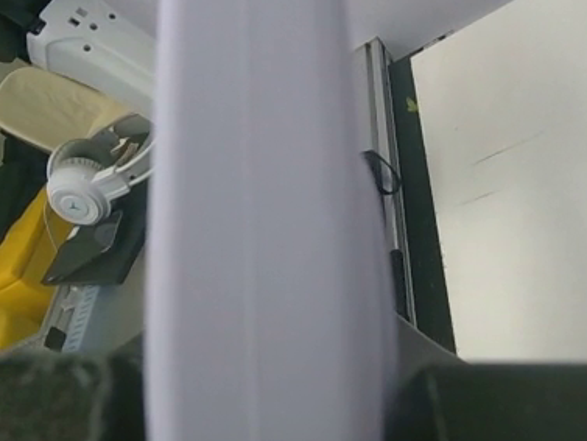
Q1. What's the straight distance from the point at (33, 245) over to the point at (41, 106)? Measure in cm. Answer in a sentence.
A1. A straight line from the point at (33, 245) to the point at (41, 106) would be 54.4 cm long.

Q2. At what distance from the camera does the point at (7, 293) appear? Measure in cm. Answer in a sentence.
A2. The point at (7, 293) has a depth from the camera of 230.2 cm.

Q3. Is it the case that the point at (525, 97) lies farther from the camera than the point at (80, 56)? Write 1 for yes and 0 for no.
A3. 1

